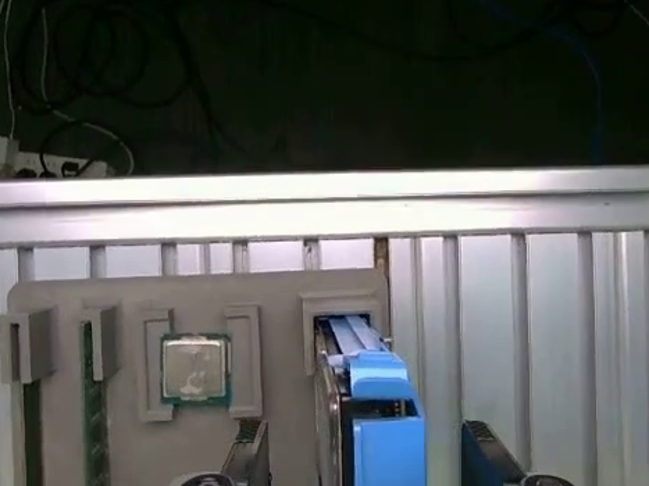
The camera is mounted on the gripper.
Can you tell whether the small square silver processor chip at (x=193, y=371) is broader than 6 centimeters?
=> no
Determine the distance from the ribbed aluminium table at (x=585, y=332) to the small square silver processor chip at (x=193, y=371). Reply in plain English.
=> The ribbed aluminium table at (x=585, y=332) and the small square silver processor chip at (x=193, y=371) are 22.3 centimeters apart.
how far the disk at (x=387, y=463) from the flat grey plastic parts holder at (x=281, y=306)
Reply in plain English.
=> The flat grey plastic parts holder at (x=281, y=306) lies at a distance from the disk at (x=387, y=463) of about 15.6 centimeters.
